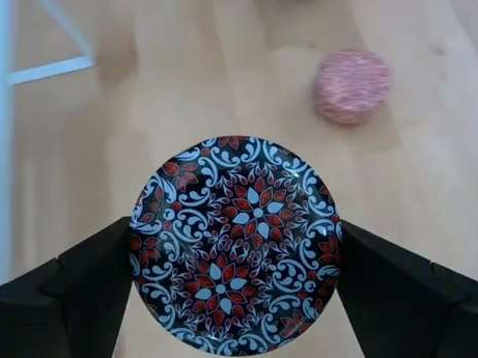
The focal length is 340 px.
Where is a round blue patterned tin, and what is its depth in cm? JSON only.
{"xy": [236, 229], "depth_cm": 9.2}
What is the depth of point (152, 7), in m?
0.392
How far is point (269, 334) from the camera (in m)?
0.091
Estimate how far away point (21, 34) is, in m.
0.410
